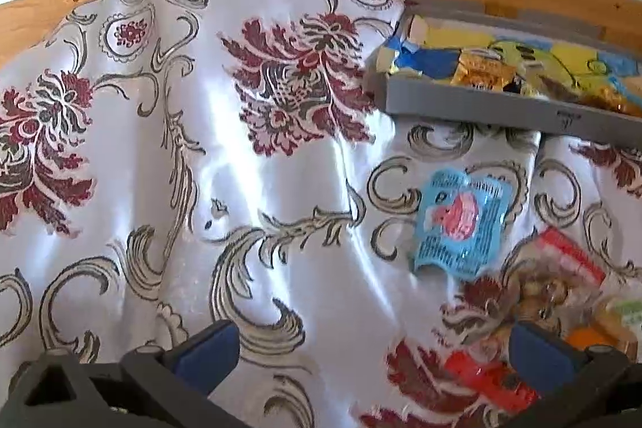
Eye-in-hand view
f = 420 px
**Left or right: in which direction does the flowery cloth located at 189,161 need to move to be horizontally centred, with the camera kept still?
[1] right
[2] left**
1

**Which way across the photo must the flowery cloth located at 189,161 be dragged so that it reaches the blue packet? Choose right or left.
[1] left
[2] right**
2

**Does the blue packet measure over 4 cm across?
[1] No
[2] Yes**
2

